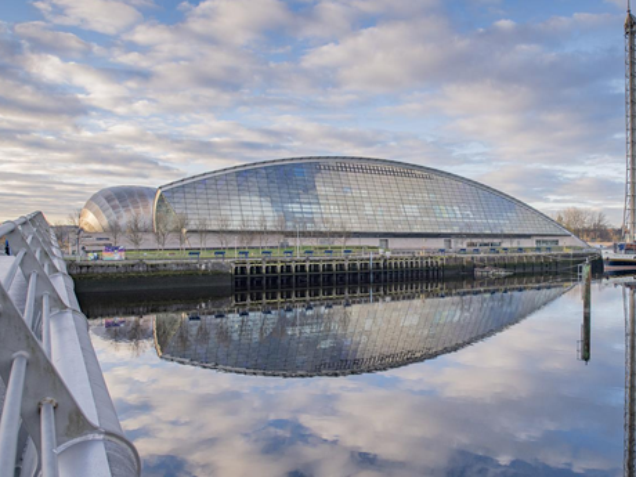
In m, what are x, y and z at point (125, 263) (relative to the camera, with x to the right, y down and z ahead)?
(-11.65, 1.53, 37.57)

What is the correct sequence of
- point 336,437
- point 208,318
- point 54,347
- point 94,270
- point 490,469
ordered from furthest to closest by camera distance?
point 94,270, point 208,318, point 336,437, point 490,469, point 54,347

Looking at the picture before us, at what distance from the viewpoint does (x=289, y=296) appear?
35.8m

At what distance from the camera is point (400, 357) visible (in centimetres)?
1813

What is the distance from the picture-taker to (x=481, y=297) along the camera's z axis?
34282 millimetres

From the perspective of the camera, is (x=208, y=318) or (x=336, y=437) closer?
(x=336, y=437)

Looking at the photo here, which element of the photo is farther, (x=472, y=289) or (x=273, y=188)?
(x=273, y=188)

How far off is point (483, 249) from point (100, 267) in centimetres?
3844

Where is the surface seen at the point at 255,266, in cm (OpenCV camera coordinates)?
(-438, 198, 4256)

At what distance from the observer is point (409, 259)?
1962 inches

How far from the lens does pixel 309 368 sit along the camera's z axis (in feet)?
54.9

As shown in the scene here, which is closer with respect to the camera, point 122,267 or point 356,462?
point 356,462

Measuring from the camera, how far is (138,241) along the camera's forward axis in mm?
60527

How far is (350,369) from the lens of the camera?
54.3 ft

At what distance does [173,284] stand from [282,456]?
94.0 feet

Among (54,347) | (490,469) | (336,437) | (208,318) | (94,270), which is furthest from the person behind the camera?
(94,270)

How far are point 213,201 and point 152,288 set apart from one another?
28.1 metres

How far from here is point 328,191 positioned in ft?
224

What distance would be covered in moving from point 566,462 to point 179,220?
55138 millimetres

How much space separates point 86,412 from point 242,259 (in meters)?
39.9

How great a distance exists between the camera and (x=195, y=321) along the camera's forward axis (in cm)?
2569

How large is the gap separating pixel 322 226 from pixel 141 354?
4686 centimetres

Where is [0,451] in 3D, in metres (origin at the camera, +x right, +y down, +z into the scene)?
(-0.72, 0.49, 1.45)
